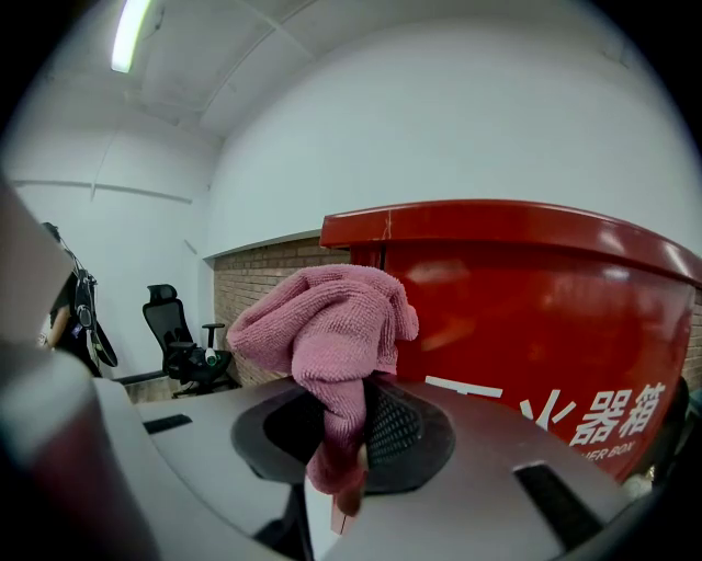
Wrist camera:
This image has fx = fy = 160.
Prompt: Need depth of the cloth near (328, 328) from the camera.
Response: ~7.3 centimetres

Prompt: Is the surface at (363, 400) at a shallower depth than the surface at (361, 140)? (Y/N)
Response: Y

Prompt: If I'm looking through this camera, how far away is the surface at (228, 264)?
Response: ~140.6 centimetres

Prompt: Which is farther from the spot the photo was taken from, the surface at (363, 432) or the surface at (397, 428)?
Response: the surface at (363, 432)

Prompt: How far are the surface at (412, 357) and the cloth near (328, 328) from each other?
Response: ~5.5 centimetres

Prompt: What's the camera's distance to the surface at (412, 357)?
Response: ~9.0 centimetres

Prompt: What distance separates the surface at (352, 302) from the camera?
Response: ~7.5 centimetres

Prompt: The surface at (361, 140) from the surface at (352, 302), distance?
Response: ~76.9 centimetres

